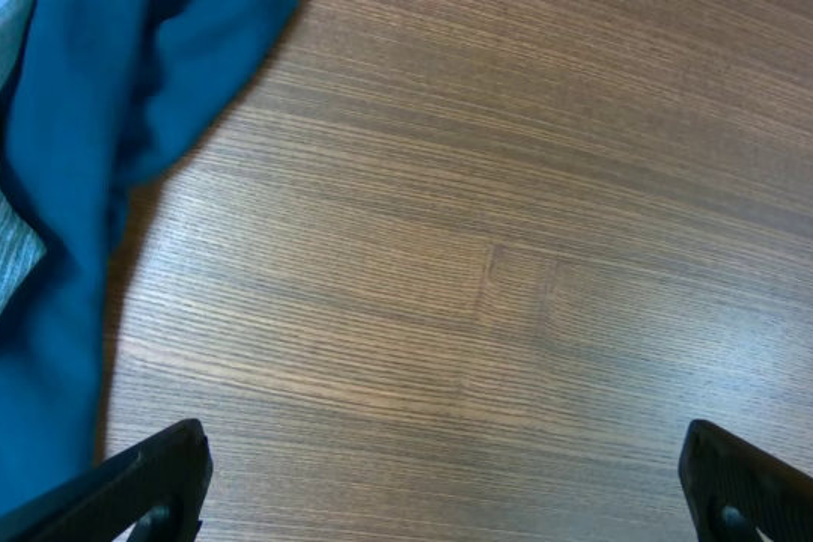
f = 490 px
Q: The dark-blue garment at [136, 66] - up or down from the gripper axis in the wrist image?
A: It has to go up to point at the dark-blue garment.
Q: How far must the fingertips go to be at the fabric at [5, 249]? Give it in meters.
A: Looks like 0.195 m.
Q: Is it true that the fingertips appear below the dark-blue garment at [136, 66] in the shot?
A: Yes.
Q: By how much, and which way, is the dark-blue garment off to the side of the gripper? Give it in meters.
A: My estimate is 0.135 m to the left.
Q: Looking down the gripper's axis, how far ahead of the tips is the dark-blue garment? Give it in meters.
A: Looks like 0.156 m.
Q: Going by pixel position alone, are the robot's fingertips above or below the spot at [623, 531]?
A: In the 2D image, the robot's fingertips are above the spot at [623, 531].
